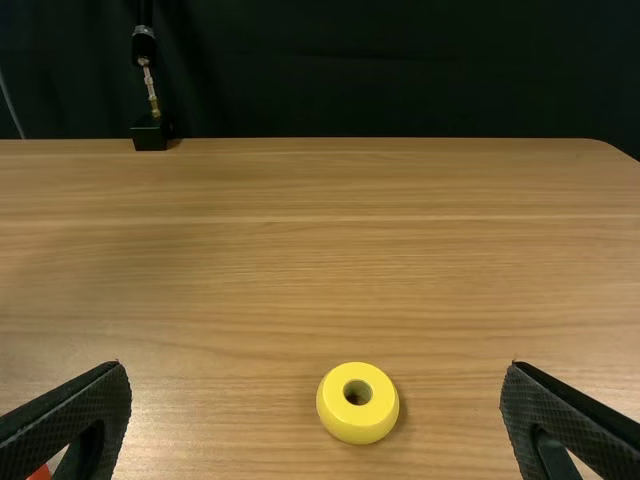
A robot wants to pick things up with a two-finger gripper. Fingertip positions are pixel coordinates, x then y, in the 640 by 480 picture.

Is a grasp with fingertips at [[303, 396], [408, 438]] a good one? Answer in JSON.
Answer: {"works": true}

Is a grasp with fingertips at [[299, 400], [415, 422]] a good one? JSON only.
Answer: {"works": true}

